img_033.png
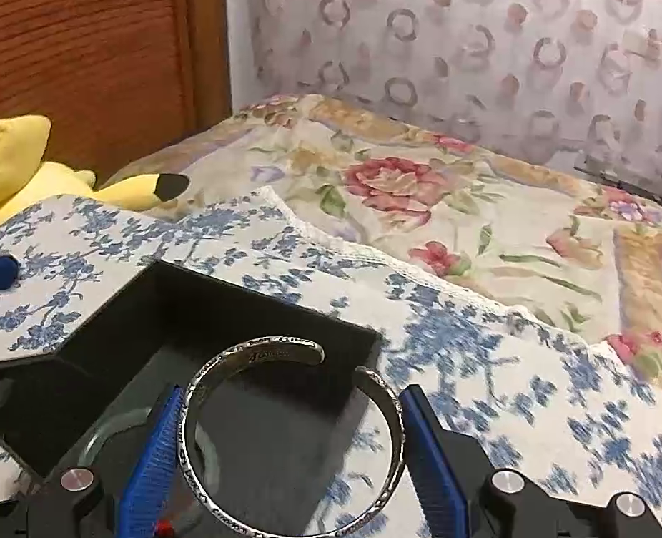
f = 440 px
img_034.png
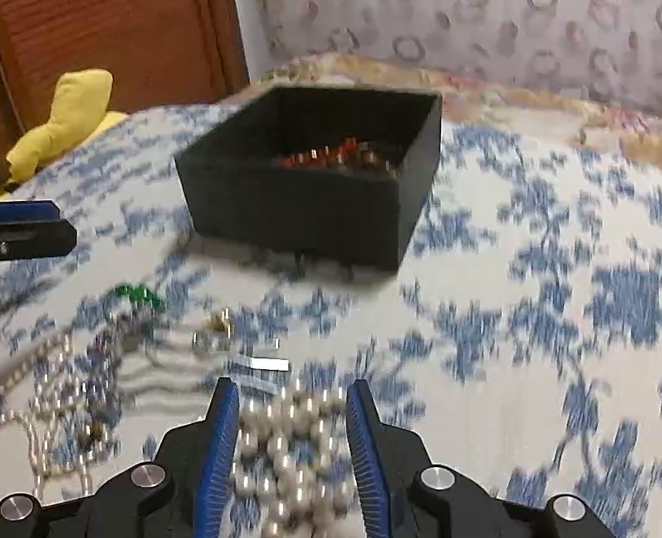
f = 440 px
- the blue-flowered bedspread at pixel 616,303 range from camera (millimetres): 197
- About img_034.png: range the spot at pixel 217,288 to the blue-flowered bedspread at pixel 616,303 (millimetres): 216
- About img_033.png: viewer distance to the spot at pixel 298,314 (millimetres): 200
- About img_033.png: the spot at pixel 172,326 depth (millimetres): 242
